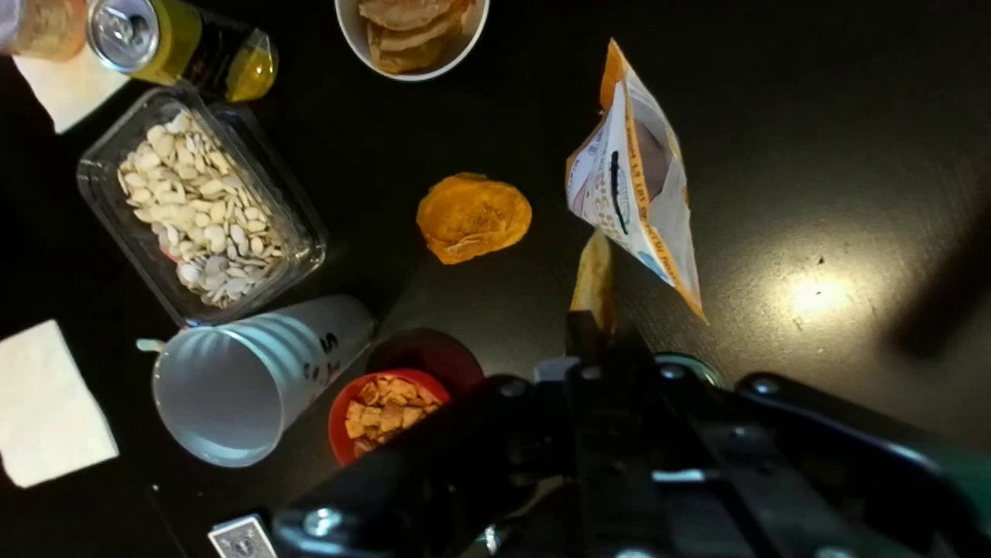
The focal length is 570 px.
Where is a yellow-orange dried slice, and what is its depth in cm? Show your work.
Position in the image: (473, 215)
Opposite edges: (421, 230), (524, 197)
Apparent size = √((524 - 421)² + (230 - 197)²) = 108 px
Real size ≈ 9.6 cm
Distance = focal length · real size / apparent size = 570 · 9.6 / 108 = 50.7 cm
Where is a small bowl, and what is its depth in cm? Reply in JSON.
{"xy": [352, 22], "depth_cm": 41.8}
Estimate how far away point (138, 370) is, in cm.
61.2
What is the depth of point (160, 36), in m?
0.38
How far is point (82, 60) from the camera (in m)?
0.54
